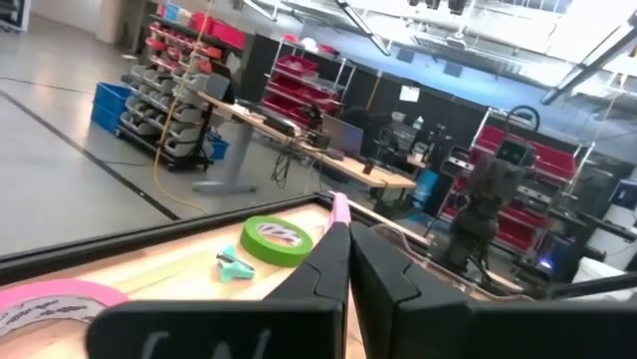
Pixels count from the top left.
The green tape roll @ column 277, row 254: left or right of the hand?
left

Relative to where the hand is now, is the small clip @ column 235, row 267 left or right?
left

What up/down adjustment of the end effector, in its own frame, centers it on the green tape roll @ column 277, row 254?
down 215 mm

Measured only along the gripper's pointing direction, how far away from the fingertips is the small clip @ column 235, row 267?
260 mm

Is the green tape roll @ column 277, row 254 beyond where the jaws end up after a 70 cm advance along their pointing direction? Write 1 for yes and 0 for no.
0

